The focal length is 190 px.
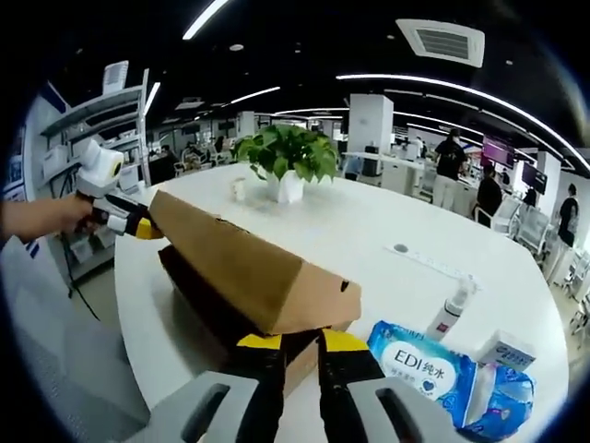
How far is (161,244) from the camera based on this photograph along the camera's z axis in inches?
17.67

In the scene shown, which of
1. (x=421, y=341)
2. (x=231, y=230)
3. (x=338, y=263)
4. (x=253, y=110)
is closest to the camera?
(x=231, y=230)

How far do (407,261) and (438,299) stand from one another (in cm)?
13.0

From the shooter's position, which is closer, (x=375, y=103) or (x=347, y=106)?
(x=375, y=103)

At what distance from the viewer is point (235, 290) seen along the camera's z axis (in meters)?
0.10

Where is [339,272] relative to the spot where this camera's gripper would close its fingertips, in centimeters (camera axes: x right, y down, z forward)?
(6.2, 1.5, 25.3)

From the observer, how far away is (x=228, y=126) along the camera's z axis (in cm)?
566.9

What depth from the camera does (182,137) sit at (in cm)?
482.1

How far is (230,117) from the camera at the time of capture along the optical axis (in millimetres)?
5565

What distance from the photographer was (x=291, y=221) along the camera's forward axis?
0.58m

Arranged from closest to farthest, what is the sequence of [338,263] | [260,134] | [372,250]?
[338,263], [372,250], [260,134]

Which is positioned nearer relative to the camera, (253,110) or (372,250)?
(372,250)

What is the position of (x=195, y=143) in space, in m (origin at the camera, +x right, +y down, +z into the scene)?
(-3.535, -3.109, 5.197)

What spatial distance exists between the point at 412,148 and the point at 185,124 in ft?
23.02

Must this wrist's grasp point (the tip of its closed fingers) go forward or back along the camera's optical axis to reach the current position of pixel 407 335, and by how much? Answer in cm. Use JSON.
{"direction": "forward", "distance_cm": 8.2}

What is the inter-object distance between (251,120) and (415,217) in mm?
6854

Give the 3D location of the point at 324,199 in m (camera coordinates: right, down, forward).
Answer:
(0.086, -0.153, 0.779)

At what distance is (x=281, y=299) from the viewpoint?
84 millimetres

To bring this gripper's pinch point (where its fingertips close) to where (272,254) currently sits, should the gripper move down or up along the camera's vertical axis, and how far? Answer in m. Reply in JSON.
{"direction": "up", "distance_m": 0.047}

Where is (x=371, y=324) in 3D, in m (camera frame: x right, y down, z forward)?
(0.106, 0.135, 0.269)

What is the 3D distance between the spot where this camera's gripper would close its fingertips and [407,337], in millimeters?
169

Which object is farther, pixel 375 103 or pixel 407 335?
pixel 375 103

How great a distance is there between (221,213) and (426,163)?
2.91 m

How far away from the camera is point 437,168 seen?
210.4 cm

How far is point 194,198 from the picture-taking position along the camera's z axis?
79.1 cm

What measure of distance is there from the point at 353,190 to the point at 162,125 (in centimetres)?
659.1

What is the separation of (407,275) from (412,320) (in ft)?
0.41
